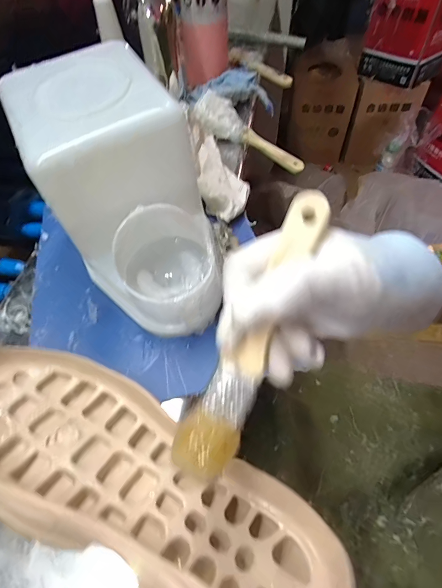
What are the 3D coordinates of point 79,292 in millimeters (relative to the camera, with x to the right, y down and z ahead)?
(-156, -2, 381)

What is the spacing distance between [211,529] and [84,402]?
13.8 cm

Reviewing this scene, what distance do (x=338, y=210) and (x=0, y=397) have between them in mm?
1294

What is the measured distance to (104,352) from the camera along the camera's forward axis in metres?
0.342

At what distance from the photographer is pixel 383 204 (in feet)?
3.657

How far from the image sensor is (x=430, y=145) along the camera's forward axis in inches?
52.13

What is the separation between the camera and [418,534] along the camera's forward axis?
0.283 m

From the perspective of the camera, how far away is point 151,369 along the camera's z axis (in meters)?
0.329

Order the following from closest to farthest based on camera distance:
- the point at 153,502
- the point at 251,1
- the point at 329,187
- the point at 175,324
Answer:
the point at 153,502 → the point at 175,324 → the point at 251,1 → the point at 329,187

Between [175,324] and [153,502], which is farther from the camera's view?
[175,324]

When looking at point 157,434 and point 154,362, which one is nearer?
point 157,434

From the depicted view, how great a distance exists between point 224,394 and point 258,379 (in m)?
0.020

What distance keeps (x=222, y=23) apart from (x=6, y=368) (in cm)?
62.4

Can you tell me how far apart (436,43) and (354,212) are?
0.624 meters

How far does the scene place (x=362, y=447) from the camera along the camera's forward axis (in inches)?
15.86

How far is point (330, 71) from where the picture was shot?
1.469 metres

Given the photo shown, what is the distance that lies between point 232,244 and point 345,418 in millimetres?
257

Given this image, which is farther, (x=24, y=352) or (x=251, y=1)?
(x=251, y=1)

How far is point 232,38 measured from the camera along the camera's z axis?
0.770m

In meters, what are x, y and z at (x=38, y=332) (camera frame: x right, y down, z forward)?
(-0.183, 0.039, 0.347)

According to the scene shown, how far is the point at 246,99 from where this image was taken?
59.0 cm

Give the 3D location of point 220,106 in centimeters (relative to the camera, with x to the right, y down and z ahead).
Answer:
(-0.1, -28.7, 52.6)

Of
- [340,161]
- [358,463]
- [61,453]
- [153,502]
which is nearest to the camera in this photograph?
[153,502]
